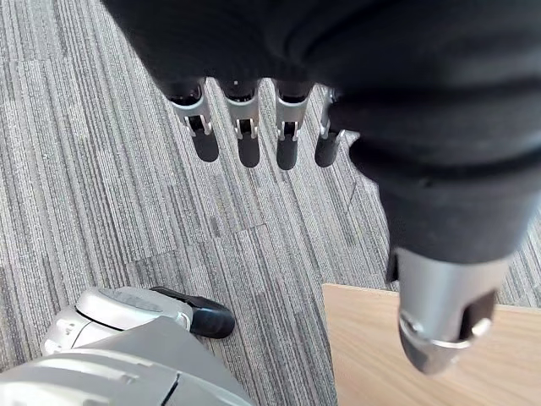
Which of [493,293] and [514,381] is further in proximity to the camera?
[514,381]

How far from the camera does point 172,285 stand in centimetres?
52.7

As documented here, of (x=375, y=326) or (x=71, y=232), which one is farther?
(x=71, y=232)

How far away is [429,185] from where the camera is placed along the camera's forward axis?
42mm

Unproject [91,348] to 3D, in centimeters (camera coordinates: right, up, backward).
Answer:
(-11.2, -8.3, -15.5)

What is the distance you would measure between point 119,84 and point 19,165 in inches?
9.95

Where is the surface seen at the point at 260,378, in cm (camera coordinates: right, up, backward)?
(-3.8, -35.4, -54.8)

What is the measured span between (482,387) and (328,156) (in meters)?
0.294

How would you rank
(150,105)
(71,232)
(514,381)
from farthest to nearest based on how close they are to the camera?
(150,105) → (71,232) → (514,381)

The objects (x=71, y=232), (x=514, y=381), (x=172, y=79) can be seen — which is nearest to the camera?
(x=172, y=79)

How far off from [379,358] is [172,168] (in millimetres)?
537

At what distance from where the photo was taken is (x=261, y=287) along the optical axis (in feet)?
1.921

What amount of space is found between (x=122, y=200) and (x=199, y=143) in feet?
1.491

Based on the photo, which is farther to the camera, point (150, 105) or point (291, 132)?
point (150, 105)

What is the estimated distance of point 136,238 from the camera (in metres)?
0.523

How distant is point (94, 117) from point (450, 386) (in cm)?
74.4

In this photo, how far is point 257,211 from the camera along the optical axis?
2.023ft

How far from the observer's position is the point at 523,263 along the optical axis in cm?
90.4

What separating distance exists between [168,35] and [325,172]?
0.672 m

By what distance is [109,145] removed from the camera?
1.766 feet

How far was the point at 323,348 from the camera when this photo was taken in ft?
1.981

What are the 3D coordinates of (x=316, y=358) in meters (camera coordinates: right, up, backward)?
(0.087, -0.338, -0.594)

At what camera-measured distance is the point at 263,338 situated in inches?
22.23
